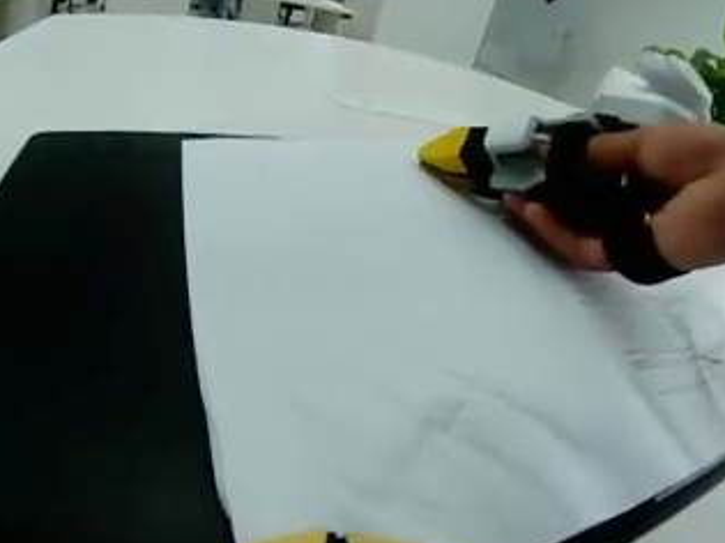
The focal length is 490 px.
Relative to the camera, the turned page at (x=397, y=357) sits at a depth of 182 mm.
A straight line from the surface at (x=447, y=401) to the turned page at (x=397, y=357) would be 26 mm long.
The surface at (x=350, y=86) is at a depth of 564 mm.
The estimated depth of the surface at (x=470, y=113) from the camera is 624 mm.
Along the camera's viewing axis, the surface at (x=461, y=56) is 2934 mm out.
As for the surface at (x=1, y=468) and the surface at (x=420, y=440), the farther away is the surface at (x=420, y=440).
